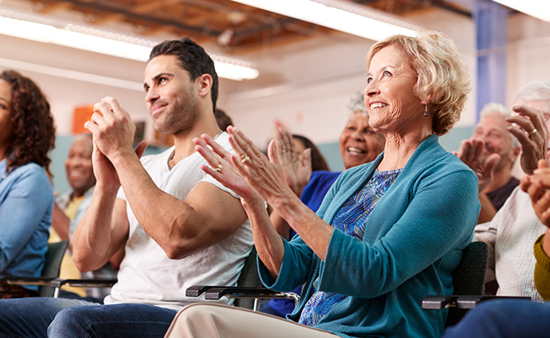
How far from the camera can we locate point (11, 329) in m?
2.02

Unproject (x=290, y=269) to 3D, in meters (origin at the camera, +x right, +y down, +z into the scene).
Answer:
(0.04, 0.26, 1.70)

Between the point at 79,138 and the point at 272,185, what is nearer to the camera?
the point at 272,185

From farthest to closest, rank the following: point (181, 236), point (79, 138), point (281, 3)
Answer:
point (281, 3), point (79, 138), point (181, 236)

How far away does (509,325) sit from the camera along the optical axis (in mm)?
959

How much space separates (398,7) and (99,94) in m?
4.50

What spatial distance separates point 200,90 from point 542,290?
1.34 meters

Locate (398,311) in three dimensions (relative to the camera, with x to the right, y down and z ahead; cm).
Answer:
(29, 33, 153)

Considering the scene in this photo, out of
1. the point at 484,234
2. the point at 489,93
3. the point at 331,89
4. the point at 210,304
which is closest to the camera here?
the point at 210,304

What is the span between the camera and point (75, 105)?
9.20 metres

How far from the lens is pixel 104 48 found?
23.3 ft

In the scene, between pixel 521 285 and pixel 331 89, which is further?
pixel 331 89

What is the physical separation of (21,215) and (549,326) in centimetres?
215

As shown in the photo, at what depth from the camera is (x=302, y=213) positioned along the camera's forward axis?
1.49 metres

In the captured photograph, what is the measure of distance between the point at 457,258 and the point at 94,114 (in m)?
1.14

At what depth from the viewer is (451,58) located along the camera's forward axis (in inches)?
71.5

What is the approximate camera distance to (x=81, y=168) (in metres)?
4.23

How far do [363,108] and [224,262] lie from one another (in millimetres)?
1316

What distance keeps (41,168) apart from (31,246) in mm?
335

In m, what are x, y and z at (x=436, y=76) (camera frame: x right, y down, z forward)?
(0.43, -0.24, 1.75)

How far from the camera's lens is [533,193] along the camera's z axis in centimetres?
125

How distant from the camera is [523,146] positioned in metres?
2.17
